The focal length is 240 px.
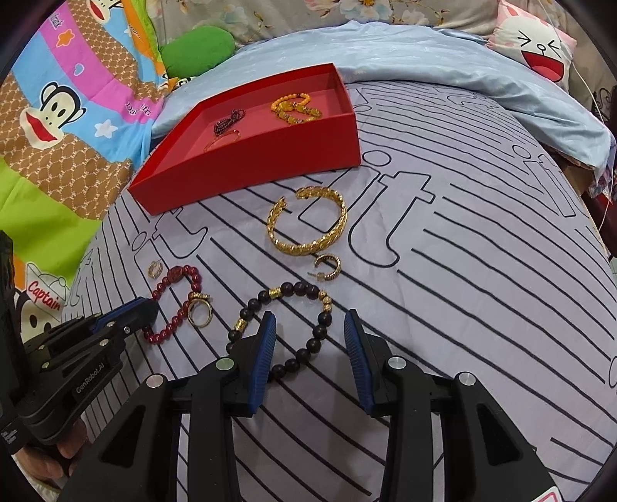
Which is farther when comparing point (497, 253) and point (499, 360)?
point (497, 253)

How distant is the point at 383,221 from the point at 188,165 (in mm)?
171

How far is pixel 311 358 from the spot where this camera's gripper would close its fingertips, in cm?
1.9

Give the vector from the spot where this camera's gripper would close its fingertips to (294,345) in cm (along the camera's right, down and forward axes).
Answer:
(-1.0, 1.2, 0.1)

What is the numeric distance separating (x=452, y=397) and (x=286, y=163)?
0.192 meters

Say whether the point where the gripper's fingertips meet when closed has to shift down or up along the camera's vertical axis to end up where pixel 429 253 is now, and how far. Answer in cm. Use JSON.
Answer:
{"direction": "up", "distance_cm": 4.1}

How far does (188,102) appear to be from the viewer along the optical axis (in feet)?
1.254

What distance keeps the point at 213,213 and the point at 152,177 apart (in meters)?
0.078

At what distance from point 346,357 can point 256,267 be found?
3.40 inches

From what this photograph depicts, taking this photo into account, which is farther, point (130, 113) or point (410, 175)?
point (130, 113)

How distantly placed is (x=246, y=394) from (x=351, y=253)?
0.108 m

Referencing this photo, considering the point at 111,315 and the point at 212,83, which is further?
the point at 212,83

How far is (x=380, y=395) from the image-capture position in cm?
6.6

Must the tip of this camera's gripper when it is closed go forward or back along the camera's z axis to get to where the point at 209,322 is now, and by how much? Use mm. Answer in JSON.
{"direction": "forward", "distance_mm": 21}

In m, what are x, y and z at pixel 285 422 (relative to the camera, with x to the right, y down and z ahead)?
(-0.013, 0.088, 0.108)

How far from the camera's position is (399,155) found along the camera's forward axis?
19.1 centimetres

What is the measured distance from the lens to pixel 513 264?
0.116 m

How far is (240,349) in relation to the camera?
3.49 inches

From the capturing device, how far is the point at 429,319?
0.118 m

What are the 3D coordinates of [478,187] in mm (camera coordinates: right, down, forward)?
(137, -59, 153)

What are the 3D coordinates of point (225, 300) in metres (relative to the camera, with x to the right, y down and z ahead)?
(-0.059, 0.028, 0.157)

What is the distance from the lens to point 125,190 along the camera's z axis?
317 mm

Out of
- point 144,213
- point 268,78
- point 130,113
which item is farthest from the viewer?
point 130,113

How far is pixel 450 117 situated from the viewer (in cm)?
21.4

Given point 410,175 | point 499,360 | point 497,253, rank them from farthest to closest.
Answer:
point 410,175 → point 497,253 → point 499,360

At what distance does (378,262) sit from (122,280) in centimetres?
25.0

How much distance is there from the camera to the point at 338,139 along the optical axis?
0.550ft
